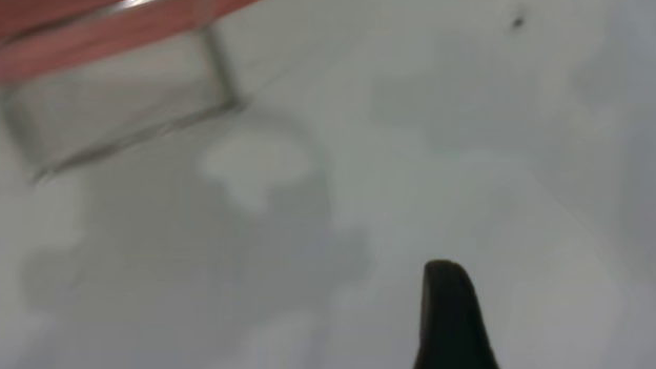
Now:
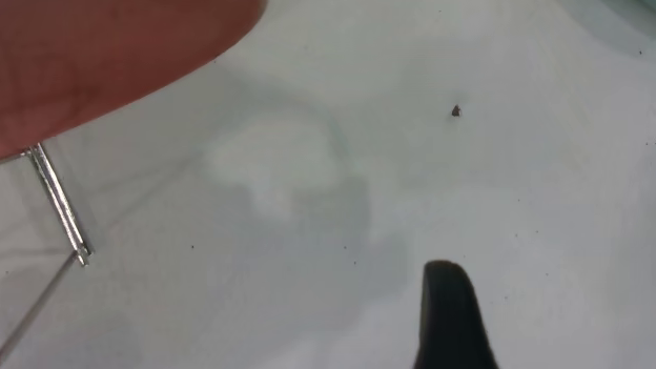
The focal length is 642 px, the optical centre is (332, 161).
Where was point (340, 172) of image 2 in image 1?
[418, 75]
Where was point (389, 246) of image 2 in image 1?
[456, 137]
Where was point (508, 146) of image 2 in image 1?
[554, 59]
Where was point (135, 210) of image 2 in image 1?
[264, 95]
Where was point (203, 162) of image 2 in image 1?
[314, 61]
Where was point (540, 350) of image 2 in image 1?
[579, 230]
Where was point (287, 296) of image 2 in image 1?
[376, 171]
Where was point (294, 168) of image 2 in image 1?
[383, 70]
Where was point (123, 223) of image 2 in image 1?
[255, 104]
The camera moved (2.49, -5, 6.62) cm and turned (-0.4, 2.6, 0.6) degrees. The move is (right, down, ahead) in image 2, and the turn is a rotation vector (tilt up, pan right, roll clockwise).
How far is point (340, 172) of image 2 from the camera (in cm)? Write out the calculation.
Match in image 1: (418, 75)
Lens distortion: small
Corrected for the turn = (418, 75) rotated by (0.4, -2.6, -0.6) degrees = (388, 70)
Disparity in y = 70 − 172 = -102 px
Pixels from centre = 70 − 161 = -91 px
Depth = (focal length × move down − pixels from centre × move ahead) ÷ disparity = (642 × (-5) − (-91) × 6.62) ÷ (-102) = (-3210 − (-602.42)) ÷ (-102) = -2607.58 ÷ (-102) = 25.6 cm
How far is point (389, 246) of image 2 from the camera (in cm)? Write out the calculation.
Match in image 1: (456, 137)
Lens distortion: small
Corrected for the turn = (456, 137) rotated by (0.4, -2.6, -0.6) degrees = (426, 132)
Disparity in y = 132 − 246 = -114 px
Pixels from centre = 132 − 161 = -29 px
Depth = (focal length × move down − pixels from centre × move ahead) ÷ disparity = (642 × (-5) − (-29) × 6.62) ÷ (-114) = (-3210 − (-191.98)) ÷ (-114) = -3018.02 ÷ (-114) = 26.5 cm
